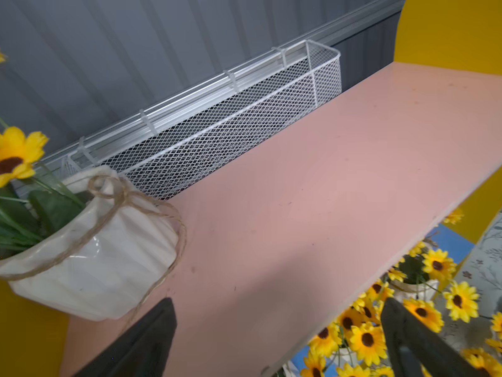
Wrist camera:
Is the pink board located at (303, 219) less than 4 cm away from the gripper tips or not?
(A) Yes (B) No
B
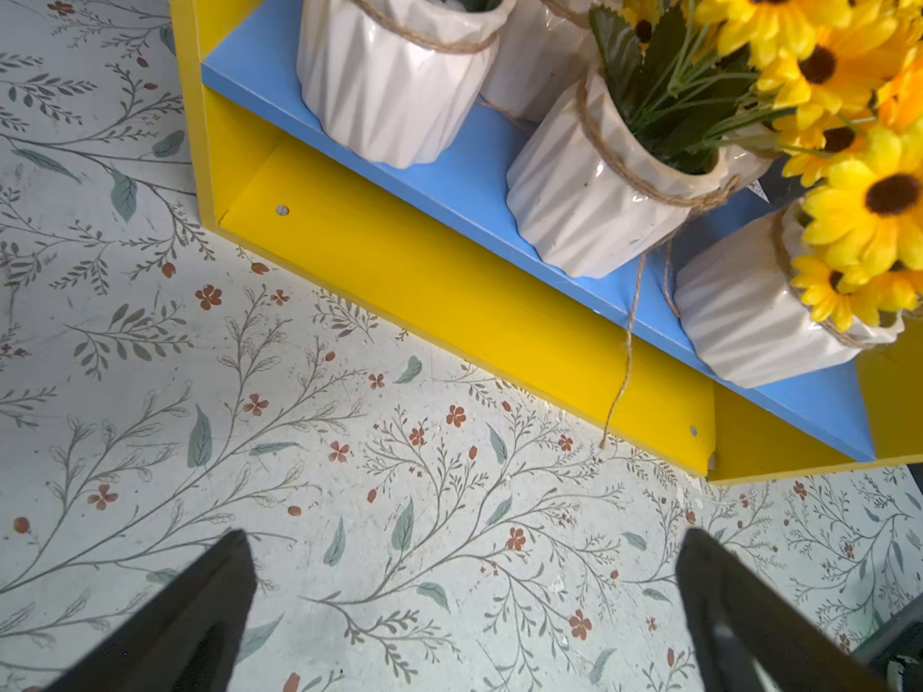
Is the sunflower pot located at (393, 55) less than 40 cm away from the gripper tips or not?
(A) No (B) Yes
B
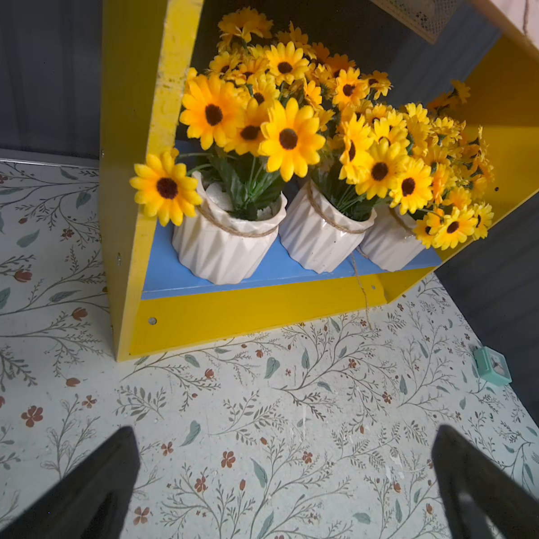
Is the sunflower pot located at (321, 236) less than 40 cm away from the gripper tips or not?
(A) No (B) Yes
B
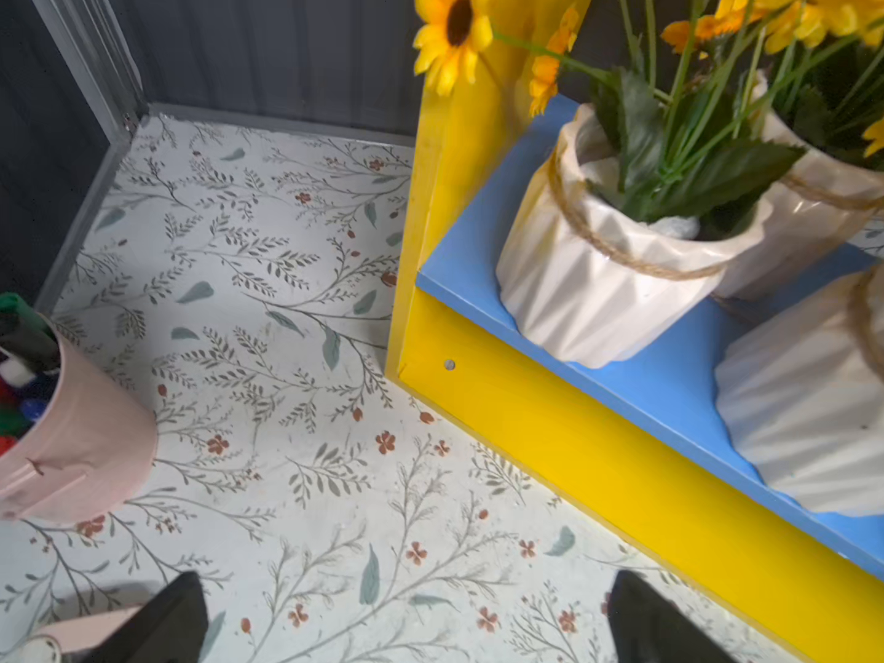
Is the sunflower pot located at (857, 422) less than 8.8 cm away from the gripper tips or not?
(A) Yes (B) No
B
